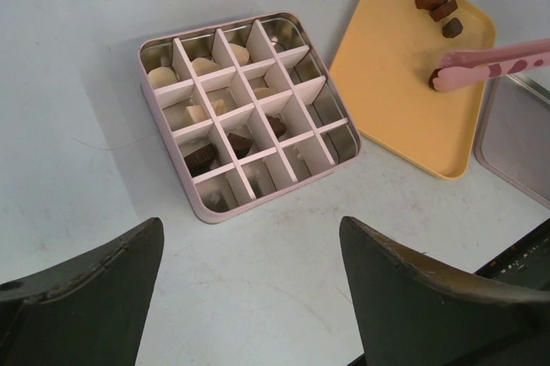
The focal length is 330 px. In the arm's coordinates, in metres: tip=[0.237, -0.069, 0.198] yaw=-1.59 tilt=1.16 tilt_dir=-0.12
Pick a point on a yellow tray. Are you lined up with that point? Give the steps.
Yellow tray: at (418, 120)
Spot straight below the gripper: (208, 250)
Error right in the picture ≈ 0.277 m
Error up in the picture ≈ 0.177 m
Picture right, in the arm's axes = (cos(yaw), sin(yaw)) = (cos(-1.59), sin(-1.59)) = (-0.019, -1.000)
Picture up, in the arm's axes = (-sin(yaw), cos(yaw)) = (1.000, -0.019)
Move = error right × picture right + error up × picture up = 0.277 × (-0.019, -1.000) + 0.177 × (1.000, -0.019) = (0.172, -0.280) m
Goal = tip + move = (0.237, -0.069) + (0.172, -0.280) = (0.409, -0.349) m
Distance to move = √(0.172² + (-0.280)²) = 0.329 m
Lined up (within 0.02 m)? 0.329 ≥ 0.02, so no
